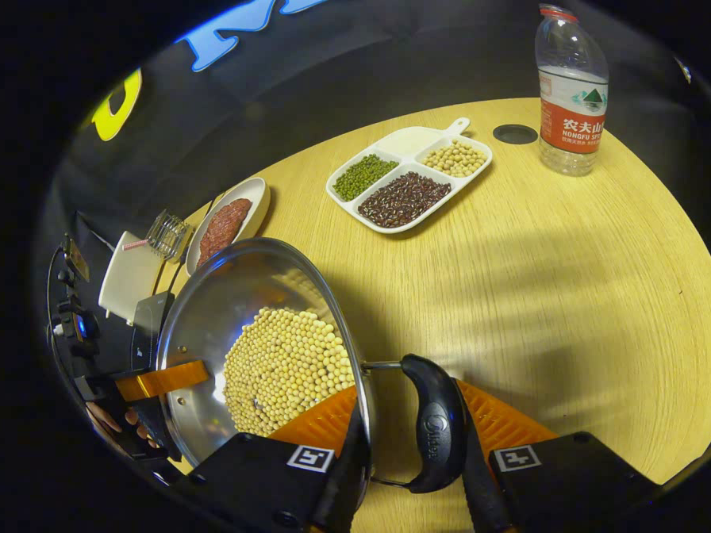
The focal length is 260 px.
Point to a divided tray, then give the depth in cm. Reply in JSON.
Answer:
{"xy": [412, 178], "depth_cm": 24.1}

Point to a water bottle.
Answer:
(571, 90)

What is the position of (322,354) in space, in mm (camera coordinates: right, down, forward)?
(-29, 79, 194)

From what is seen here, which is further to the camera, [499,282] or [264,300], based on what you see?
[264,300]

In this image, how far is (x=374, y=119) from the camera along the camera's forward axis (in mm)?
391

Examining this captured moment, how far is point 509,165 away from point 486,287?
15.9cm

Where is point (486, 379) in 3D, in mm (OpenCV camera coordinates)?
(77, 80, 128)

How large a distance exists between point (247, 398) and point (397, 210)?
0.832 feet

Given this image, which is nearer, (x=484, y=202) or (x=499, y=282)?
(x=499, y=282)

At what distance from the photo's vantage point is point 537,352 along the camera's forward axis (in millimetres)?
119

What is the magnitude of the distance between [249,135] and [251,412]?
530mm

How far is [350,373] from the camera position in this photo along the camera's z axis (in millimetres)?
172

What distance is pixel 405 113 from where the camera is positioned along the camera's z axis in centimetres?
37.0

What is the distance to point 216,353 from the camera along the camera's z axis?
0.248 meters

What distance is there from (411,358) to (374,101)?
1.486 ft

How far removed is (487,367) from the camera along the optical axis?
131mm

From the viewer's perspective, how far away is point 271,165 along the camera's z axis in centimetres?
50.0

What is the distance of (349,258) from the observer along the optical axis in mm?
238

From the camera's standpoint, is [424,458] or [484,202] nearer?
[424,458]
